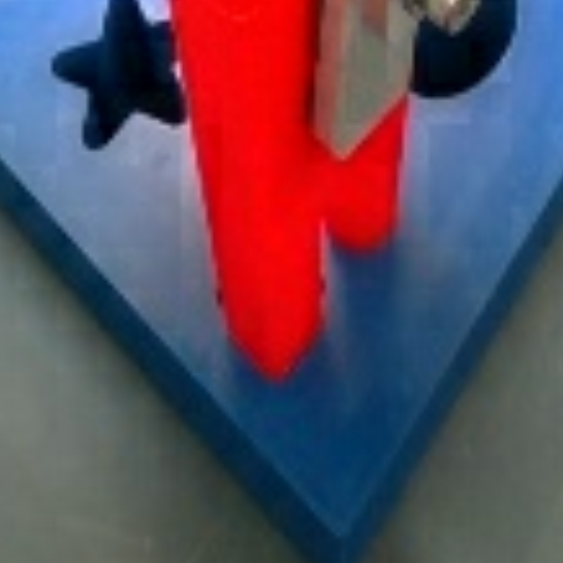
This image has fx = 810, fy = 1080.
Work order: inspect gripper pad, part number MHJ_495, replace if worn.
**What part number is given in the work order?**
MHJ_495

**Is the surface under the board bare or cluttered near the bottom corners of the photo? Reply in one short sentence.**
The surface there is bare.

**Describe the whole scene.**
A blue board with a corner pointing toward the bottom of the photo lies on a plain grey surface. Bright red shapes extend down over it from the top, with a grey metallic-looking piece beside them. A dark star-shaped object is on the left and a dark rounded object is on the upper right.

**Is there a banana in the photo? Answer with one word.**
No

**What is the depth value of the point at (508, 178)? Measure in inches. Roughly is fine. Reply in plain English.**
Looking through the camera, the point at (508, 178) is about 9 in away.

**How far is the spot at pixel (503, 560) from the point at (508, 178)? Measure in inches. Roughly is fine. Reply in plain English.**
Measured point to point, the spot at pixel (503, 560) and the point at (508, 178) are 3 in apart.

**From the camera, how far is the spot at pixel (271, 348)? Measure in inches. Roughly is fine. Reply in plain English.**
The spot at pixel (271, 348) is at a depth of 8 in.

